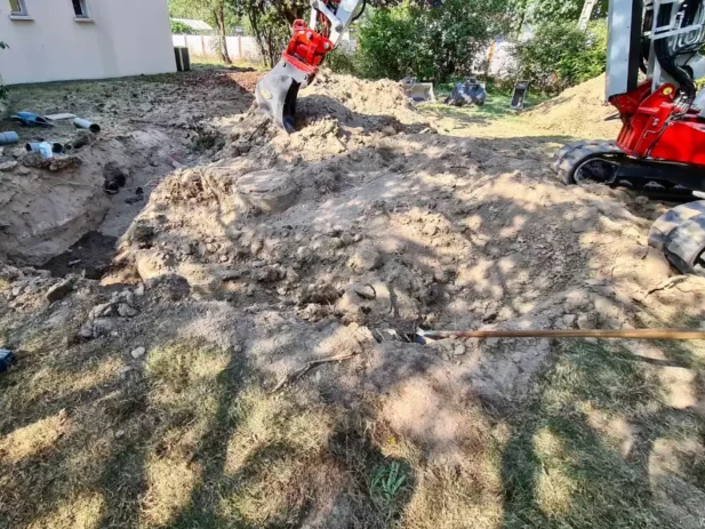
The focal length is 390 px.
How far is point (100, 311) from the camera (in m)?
2.584
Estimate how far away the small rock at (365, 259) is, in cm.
329.9
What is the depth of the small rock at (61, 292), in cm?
279.5
